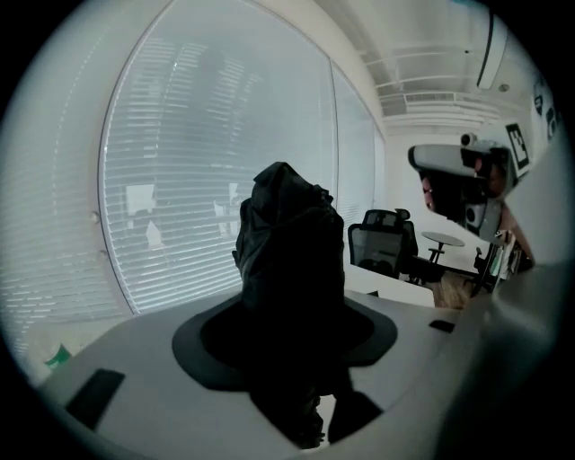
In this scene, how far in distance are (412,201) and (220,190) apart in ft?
10.793

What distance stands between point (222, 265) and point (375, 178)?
2133 millimetres

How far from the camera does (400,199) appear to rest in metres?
2.312

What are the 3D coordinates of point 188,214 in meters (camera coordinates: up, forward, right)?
(0.042, 0.344, -0.289)

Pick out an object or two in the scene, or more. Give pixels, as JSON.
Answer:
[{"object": "umbrella", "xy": [292, 260]}]

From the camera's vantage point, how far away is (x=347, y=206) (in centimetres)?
103.8

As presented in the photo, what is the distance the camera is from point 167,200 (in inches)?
11.70

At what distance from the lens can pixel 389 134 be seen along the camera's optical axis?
87.12 inches

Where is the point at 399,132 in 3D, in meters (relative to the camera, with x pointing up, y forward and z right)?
(2.101, 2.072, 2.444)

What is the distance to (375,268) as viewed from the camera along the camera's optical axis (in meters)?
1.051

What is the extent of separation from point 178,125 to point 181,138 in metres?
0.044

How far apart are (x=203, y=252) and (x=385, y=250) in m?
1.287

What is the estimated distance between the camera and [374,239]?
105.8 cm

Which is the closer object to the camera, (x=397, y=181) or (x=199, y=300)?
(x=199, y=300)

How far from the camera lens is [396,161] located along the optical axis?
88.61 inches

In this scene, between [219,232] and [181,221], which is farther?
[219,232]

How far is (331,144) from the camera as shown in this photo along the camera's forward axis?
0.787 meters

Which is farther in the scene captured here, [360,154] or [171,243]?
[360,154]
